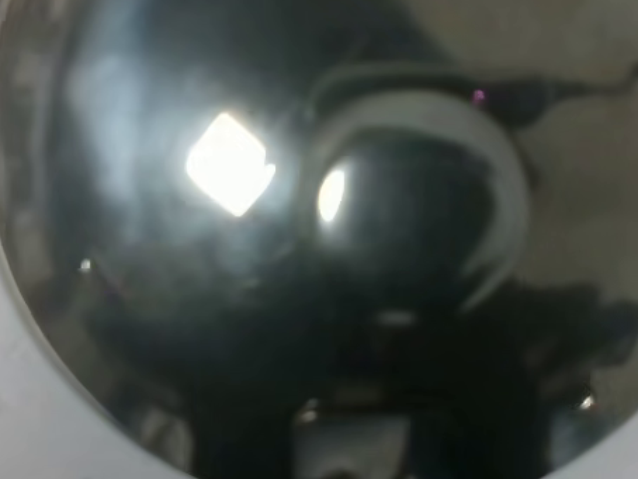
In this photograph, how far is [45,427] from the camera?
27.3cm

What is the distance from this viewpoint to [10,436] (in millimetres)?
273

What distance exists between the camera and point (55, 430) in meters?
0.27

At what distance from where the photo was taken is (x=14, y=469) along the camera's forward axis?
0.27m

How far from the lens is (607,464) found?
29.8 centimetres

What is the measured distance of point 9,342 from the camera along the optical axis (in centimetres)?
27.1

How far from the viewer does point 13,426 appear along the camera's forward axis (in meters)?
0.27
